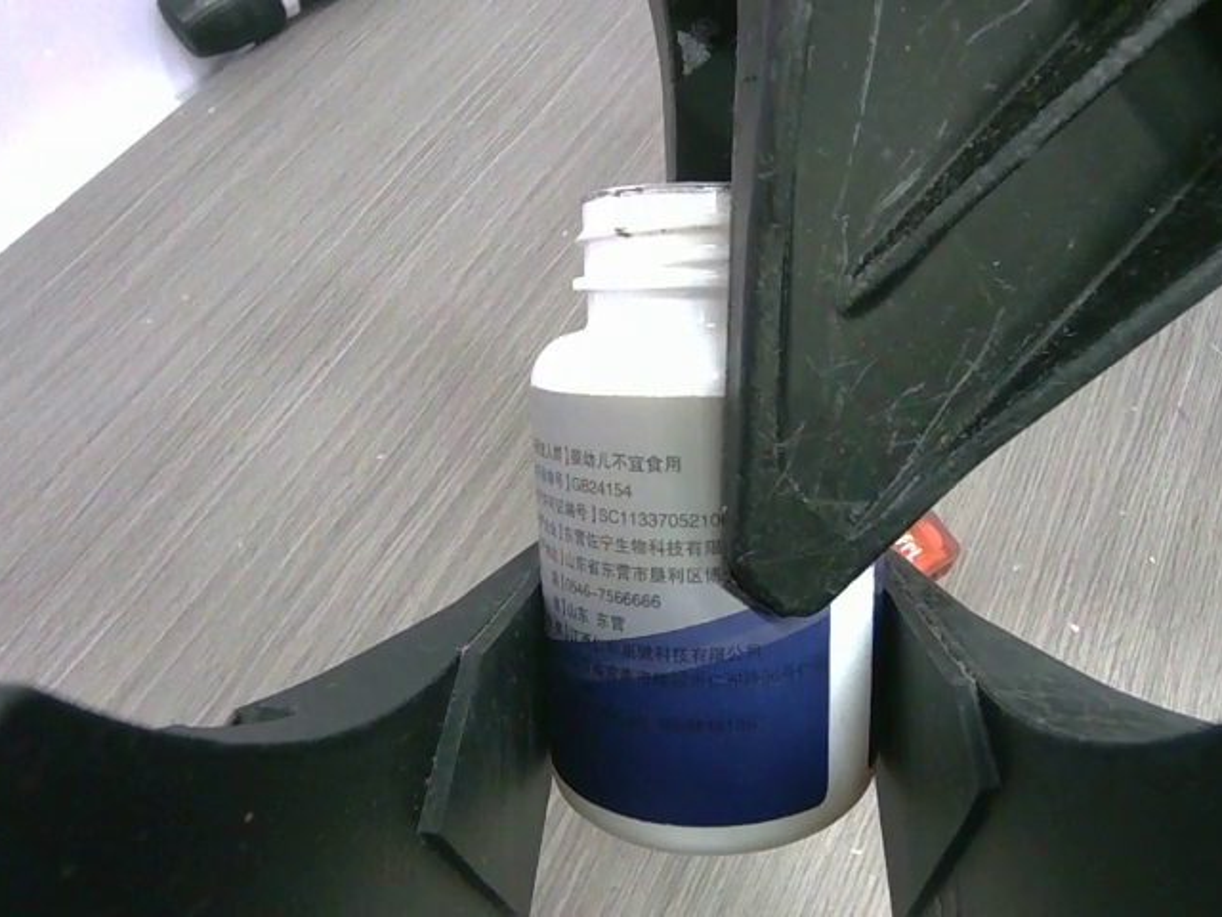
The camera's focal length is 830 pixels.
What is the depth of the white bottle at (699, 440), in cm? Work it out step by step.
Actual size ≈ 8.3 cm
Edge pixels: (684, 183), (724, 853)
Apparent size = √((724 - 684)² + (853 - 183)²) = 671 px
Depth = focal length × actual size / apparent size = 830 × 8.3 / 671 = 10.3 cm
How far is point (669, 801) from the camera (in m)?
0.10
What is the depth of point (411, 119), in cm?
49.1
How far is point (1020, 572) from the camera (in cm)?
35.3
